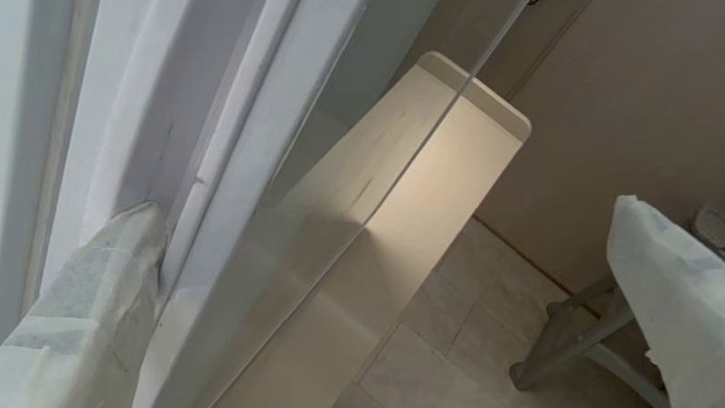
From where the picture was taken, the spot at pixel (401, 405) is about 1496 mm away.
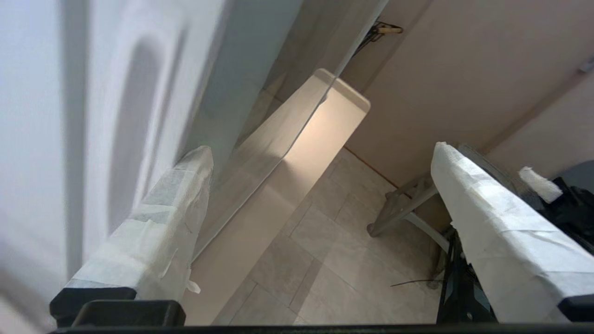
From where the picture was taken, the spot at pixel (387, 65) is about 1870 mm away.
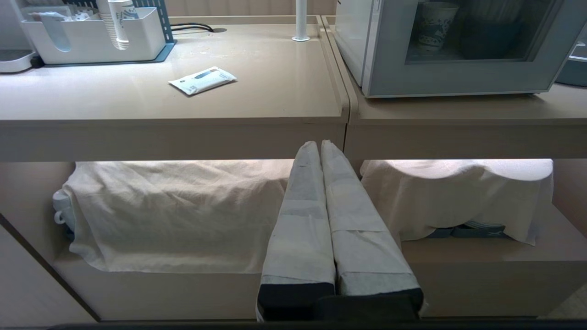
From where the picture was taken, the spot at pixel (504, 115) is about 565 mm away.
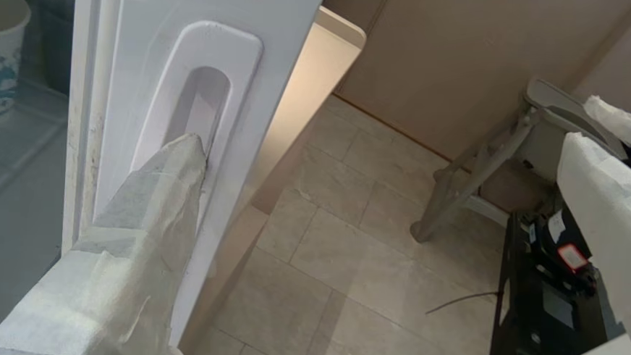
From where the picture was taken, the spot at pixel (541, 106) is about 1500 mm away.
